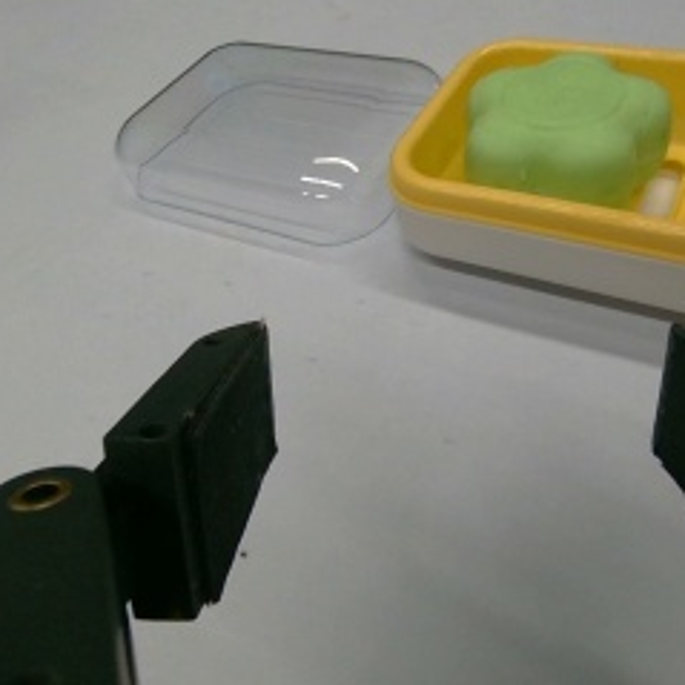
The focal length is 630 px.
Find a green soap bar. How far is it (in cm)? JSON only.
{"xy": [571, 118], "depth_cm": 18.1}
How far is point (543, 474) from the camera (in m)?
0.17
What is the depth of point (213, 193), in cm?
26.8
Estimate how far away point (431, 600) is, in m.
0.15
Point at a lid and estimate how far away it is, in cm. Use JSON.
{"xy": [253, 147], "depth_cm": 28.4}
